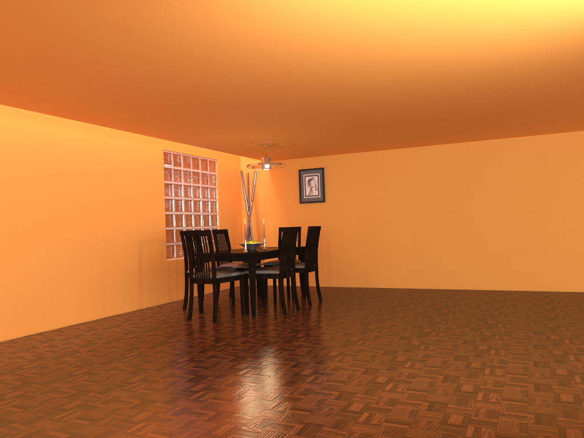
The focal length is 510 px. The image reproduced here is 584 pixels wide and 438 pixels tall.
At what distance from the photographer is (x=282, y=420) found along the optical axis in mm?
2099

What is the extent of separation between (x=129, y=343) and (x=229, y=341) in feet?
2.42

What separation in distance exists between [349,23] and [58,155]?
313cm

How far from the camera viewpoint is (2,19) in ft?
6.97

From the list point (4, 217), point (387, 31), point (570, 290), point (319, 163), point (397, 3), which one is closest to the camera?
point (397, 3)

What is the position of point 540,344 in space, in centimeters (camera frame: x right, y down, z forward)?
(158, 80, 321)

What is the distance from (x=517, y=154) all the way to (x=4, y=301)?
206 inches

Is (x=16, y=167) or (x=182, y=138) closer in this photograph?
(x=16, y=167)

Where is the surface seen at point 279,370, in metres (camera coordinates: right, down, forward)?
(-0.07, 0.85, 2.84)

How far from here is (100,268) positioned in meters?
4.78

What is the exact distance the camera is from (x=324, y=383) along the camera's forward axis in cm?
257

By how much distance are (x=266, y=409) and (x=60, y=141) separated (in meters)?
3.29

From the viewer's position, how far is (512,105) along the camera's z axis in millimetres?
4051

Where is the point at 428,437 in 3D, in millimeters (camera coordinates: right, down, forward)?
(510, 815, 1889)

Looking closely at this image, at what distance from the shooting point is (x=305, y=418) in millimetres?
2114

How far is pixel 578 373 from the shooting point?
260cm

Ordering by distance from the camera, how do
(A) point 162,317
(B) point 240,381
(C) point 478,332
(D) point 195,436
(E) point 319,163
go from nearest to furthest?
(D) point 195,436, (B) point 240,381, (C) point 478,332, (A) point 162,317, (E) point 319,163

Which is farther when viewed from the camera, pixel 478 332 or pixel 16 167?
pixel 16 167

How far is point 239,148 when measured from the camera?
5.77m

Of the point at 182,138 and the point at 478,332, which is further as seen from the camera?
the point at 182,138

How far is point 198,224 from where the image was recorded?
6.24m

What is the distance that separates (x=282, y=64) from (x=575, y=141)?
402 cm

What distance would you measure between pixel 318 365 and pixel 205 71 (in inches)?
71.4
